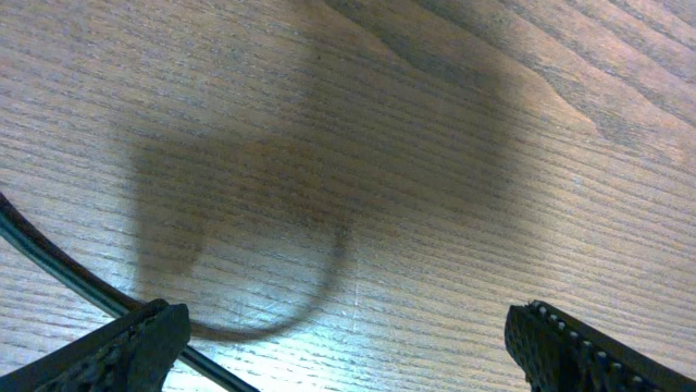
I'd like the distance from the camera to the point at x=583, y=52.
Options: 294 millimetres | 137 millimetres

137 millimetres

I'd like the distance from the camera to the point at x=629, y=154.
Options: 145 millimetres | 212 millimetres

145 millimetres

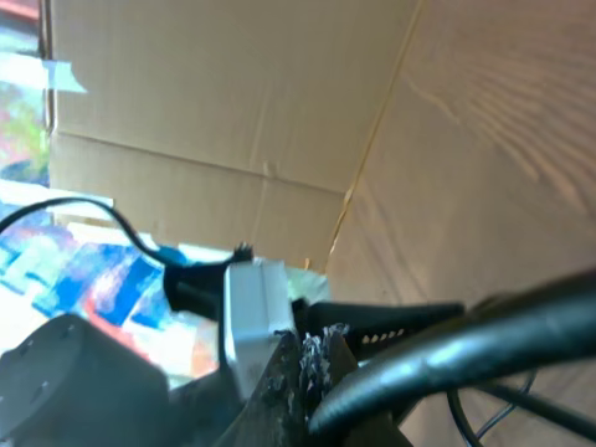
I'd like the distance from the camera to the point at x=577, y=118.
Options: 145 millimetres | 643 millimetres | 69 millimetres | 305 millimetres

305 millimetres

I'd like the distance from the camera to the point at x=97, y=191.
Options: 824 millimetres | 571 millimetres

824 millimetres

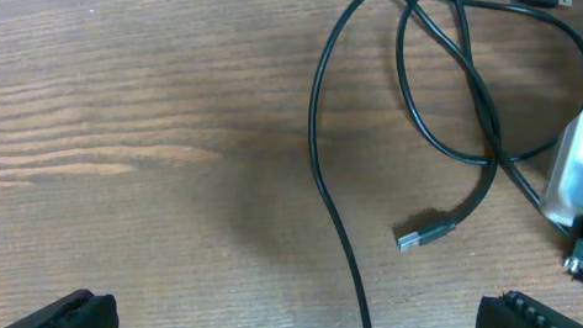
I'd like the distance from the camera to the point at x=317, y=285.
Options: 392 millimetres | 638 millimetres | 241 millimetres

241 millimetres

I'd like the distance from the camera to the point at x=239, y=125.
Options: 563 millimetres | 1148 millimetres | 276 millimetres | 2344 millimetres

276 millimetres

